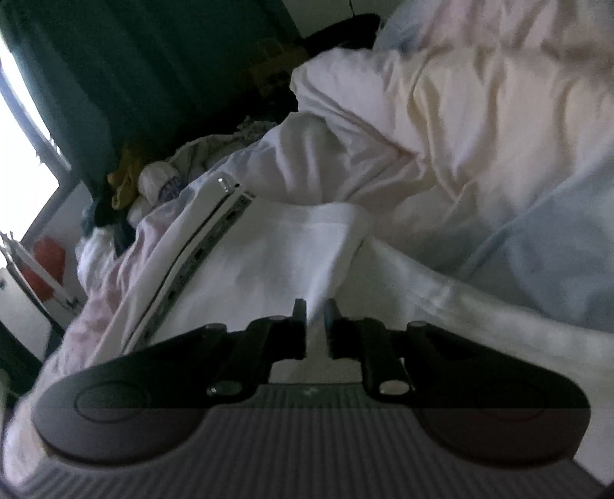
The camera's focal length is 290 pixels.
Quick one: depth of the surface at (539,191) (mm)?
174 mm
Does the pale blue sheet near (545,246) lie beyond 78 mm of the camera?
yes
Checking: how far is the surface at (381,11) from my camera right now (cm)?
111.8 cm
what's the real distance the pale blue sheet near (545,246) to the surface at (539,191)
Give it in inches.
1.8 in
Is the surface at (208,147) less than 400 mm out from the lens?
no
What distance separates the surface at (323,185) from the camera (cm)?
29.4 cm
